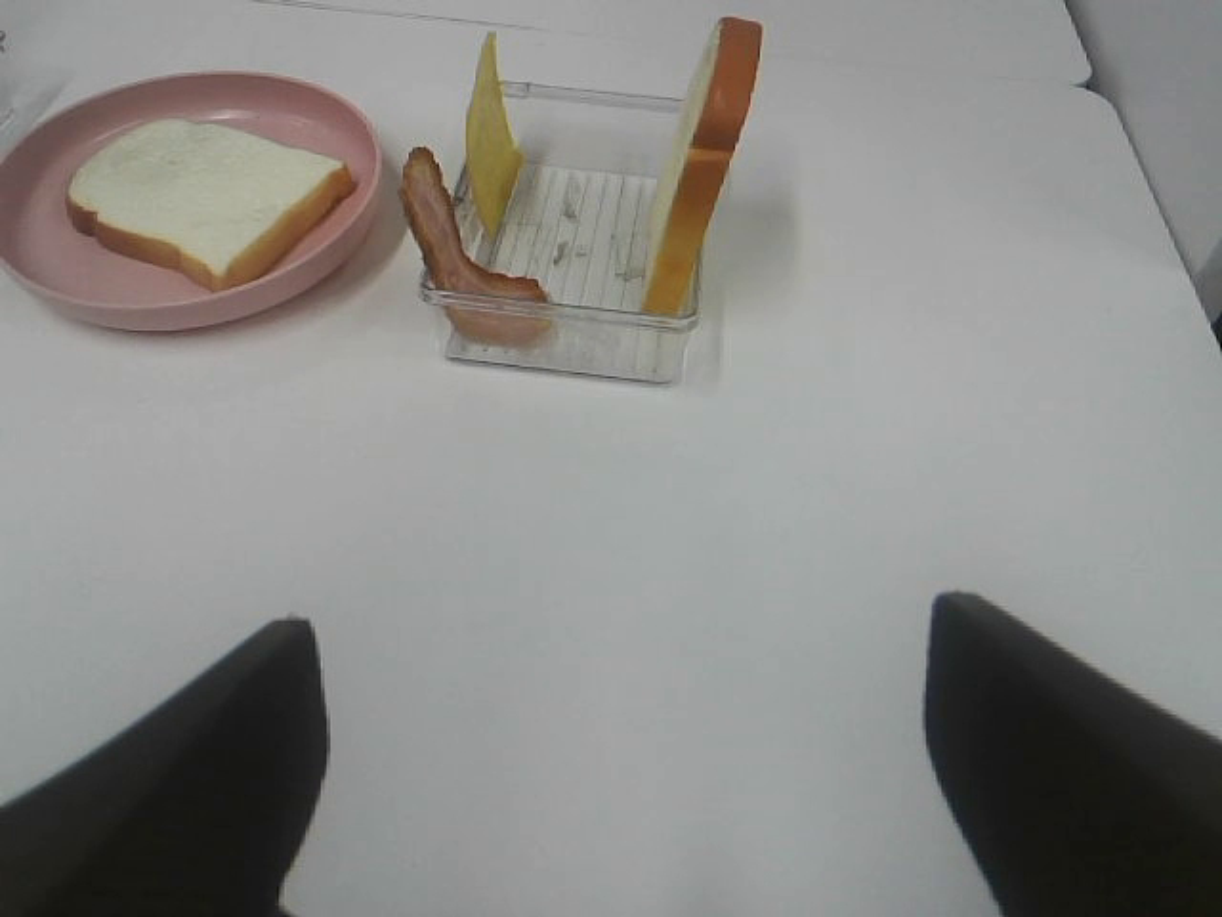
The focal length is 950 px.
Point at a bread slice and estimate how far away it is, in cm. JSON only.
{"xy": [210, 201], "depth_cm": 51.2}
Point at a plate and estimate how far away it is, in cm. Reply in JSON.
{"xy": [96, 285], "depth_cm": 49.7}
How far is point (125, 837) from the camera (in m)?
0.074
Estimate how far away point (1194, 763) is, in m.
0.079
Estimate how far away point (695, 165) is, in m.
0.430
